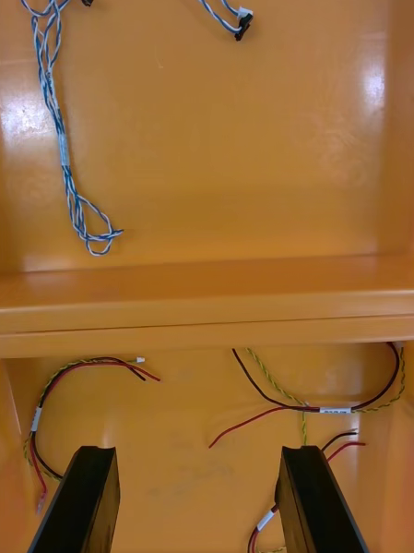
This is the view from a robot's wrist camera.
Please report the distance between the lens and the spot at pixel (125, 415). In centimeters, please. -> around 28.7cm
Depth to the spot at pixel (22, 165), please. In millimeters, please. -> around 236mm
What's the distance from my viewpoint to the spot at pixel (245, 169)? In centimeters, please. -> around 23.6cm
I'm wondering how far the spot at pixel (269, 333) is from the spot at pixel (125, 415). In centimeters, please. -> around 15.4cm
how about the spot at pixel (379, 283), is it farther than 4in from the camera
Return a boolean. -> true
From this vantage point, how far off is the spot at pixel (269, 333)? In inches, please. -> around 7.9in
